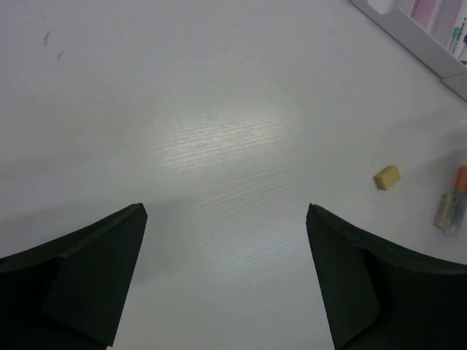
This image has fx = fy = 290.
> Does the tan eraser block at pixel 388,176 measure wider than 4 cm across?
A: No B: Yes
A: No
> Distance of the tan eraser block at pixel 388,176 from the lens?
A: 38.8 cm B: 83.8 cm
A: 38.8 cm
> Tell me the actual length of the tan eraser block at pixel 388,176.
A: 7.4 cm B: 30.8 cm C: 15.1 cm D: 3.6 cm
D: 3.6 cm
